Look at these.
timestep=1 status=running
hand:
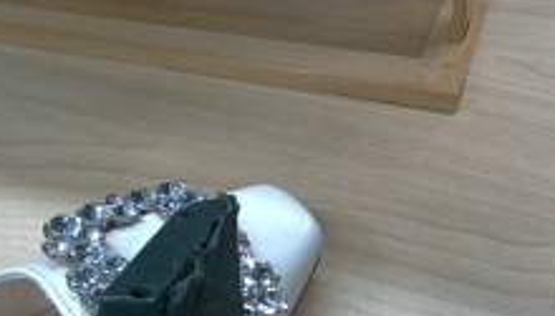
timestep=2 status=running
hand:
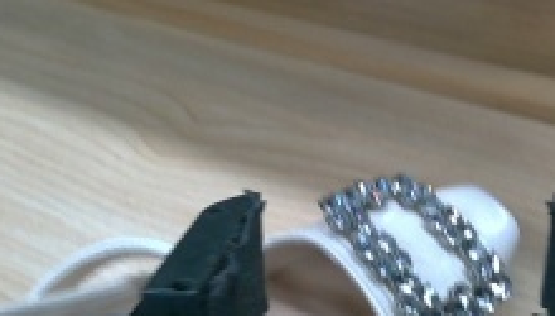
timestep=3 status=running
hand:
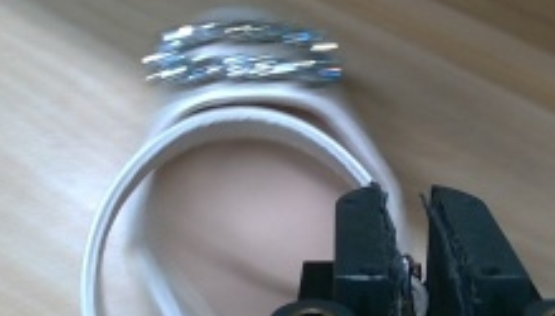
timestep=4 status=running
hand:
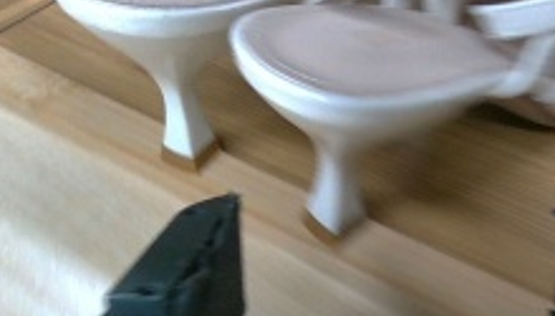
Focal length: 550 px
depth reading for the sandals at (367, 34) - 16.1 centimetres.
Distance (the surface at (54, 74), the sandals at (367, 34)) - 14.2 centimetres.
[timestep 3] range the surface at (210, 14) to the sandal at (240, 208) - 9.9 centimetres.
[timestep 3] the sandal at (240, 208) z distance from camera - 19.2 centimetres.
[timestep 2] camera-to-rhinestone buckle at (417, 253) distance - 15.1 centimetres.
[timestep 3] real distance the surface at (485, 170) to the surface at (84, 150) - 14.6 centimetres.
